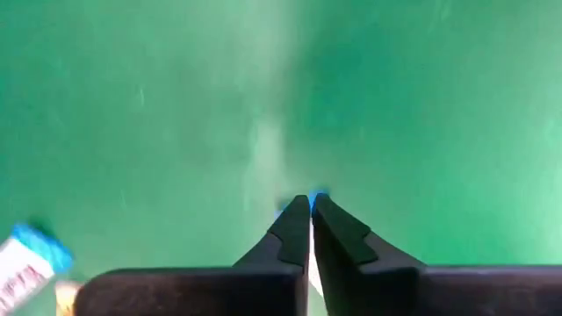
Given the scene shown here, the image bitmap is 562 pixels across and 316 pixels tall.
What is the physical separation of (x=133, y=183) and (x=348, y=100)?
12.4 centimetres

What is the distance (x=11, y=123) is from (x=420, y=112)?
8.35 inches

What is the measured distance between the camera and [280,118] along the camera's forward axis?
142mm

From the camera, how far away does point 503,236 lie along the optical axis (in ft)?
0.502

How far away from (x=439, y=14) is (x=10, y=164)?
0.235 metres

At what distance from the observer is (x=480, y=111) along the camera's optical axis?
134 mm

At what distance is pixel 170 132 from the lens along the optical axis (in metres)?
0.148

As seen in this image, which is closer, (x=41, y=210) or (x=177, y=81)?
(x=177, y=81)

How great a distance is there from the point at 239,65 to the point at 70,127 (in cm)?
9.8

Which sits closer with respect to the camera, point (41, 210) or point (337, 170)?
point (337, 170)

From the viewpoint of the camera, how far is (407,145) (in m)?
0.141

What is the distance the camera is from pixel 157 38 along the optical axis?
0.438ft

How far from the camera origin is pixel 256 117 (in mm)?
142

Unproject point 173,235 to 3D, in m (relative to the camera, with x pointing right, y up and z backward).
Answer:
(-0.066, -0.046, -0.168)

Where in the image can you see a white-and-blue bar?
(314, 263)

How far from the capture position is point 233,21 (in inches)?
5.08

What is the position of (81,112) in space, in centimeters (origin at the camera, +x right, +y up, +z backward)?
(-10.6, 2.4, -14.8)
